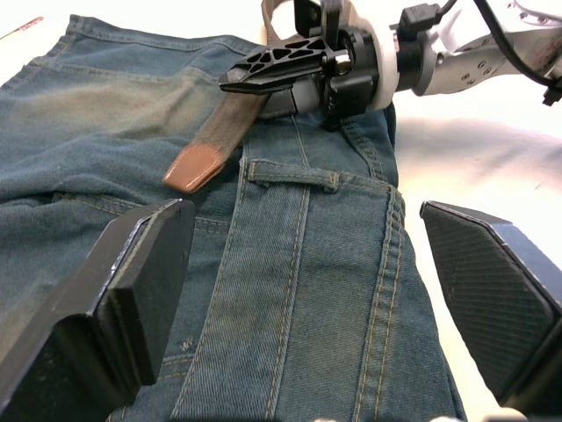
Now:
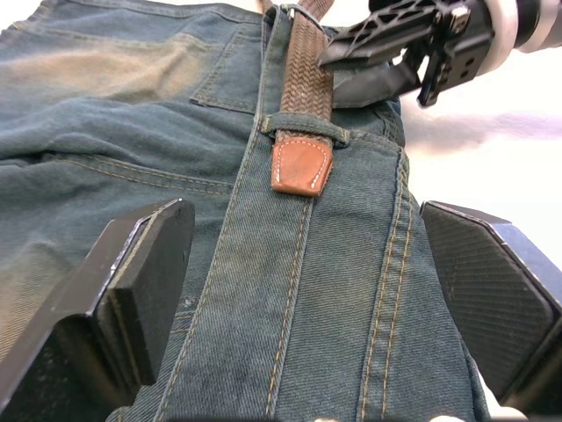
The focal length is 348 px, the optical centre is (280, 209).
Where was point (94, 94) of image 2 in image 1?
[105, 129]
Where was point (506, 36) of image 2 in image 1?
moved
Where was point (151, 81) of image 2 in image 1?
[158, 117]
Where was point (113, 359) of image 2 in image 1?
on the gripper
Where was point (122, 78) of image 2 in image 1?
[132, 113]
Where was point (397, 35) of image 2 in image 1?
moved
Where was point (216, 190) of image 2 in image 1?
[216, 229]
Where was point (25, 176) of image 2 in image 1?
[35, 216]
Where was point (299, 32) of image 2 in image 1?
hidden
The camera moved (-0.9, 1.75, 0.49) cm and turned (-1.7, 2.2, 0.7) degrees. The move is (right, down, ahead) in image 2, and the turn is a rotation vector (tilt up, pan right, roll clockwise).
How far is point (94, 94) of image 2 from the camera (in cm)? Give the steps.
Same point in image 1: (105, 129)
Lens distortion: small
Without the rotation = (105, 129) rotated by (1.7, -2.2, -0.7) degrees = (85, 119)
Shift in y = 119 - 94 = 25 px
Pixels from centre = 119 - 209 = -90 px
Depth = (focal length · move down - pixels from centre · move ahead) / shift = (348 · 1.75 - (-90) · 0.49) / 25 = (609 - (-44.1)) / 25 = 653.1 / 25 = 26.1 cm
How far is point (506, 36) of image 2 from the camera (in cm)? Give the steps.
Same point in image 1: it moved, so can't triangulate
Depth by eye ≈ 19.8 cm
